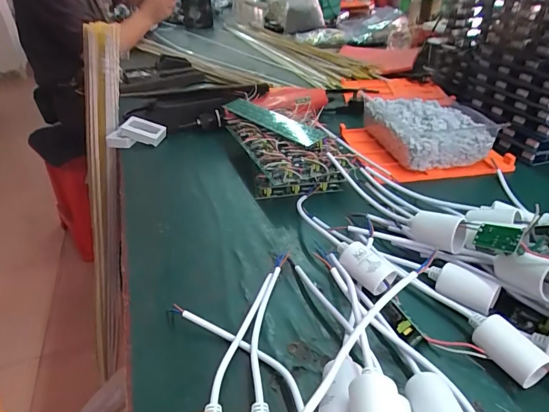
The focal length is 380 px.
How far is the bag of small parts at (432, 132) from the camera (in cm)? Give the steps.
Edge pixels: (363, 117), (503, 125)
Actual span ≈ 20.2 cm
Span in the image = √((503 - 363)² + (125 - 117)²) = 140 px
Depth = focal length · actual span / span in the image = 380 · 20.2 / 140 = 54.8 cm
